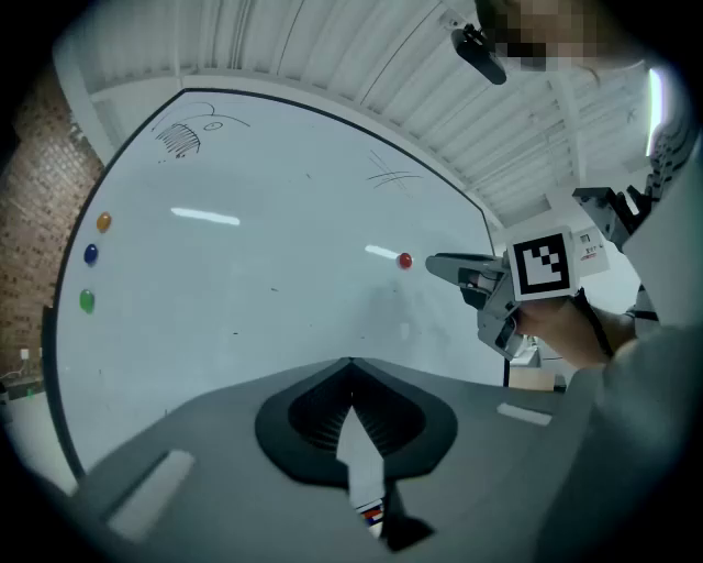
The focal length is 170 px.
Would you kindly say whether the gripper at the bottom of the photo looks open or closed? The gripper looks closed.
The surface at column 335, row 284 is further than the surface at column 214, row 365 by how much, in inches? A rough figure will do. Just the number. 4
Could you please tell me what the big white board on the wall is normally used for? It is normally used for writing and drawing on with erasable markers.
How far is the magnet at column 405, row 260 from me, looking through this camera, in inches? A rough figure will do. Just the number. 12
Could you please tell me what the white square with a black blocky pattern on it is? A square fiducial marker tag
